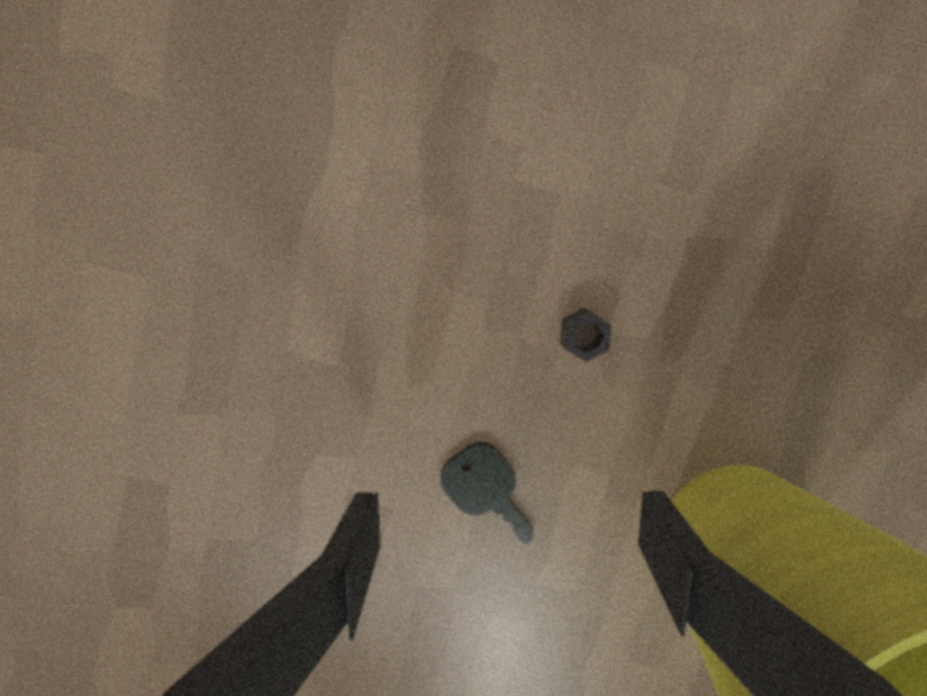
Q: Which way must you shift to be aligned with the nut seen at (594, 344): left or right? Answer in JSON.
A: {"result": "right"}
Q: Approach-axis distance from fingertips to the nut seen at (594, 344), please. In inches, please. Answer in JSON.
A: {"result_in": 1.3}
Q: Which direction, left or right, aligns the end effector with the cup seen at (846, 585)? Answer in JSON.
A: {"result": "right"}
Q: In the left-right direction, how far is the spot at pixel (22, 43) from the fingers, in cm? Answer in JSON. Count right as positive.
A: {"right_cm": -14.5}
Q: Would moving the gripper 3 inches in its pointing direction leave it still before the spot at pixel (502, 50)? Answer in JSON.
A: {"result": false}
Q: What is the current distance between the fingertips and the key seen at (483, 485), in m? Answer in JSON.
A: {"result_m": 0.033}
